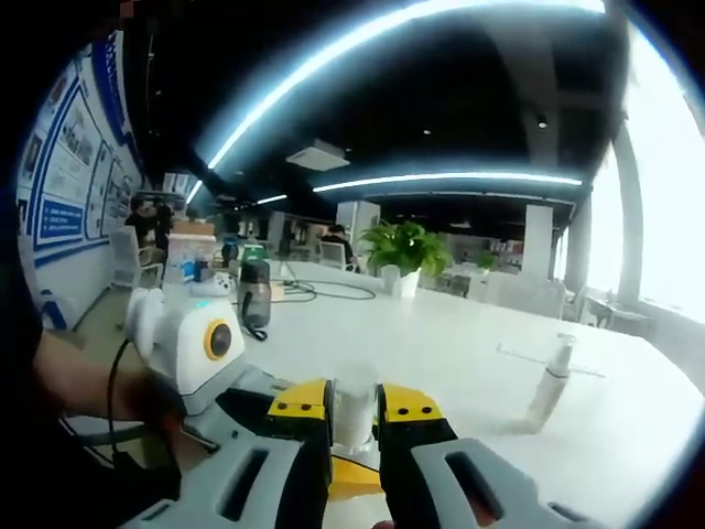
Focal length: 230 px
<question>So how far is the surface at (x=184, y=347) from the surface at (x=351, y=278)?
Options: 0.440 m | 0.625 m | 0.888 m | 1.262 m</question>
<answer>1.262 m</answer>
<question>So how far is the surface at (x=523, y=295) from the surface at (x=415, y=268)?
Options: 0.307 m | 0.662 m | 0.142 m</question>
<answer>0.662 m</answer>
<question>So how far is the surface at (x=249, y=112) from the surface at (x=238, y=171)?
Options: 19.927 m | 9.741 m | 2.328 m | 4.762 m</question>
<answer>2.328 m</answer>
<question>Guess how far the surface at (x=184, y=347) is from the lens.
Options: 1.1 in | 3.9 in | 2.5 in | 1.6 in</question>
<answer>3.9 in</answer>
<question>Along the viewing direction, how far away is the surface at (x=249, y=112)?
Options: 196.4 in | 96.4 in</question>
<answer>96.4 in</answer>
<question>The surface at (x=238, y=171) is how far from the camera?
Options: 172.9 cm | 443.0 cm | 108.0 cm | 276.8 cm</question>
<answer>443.0 cm</answer>
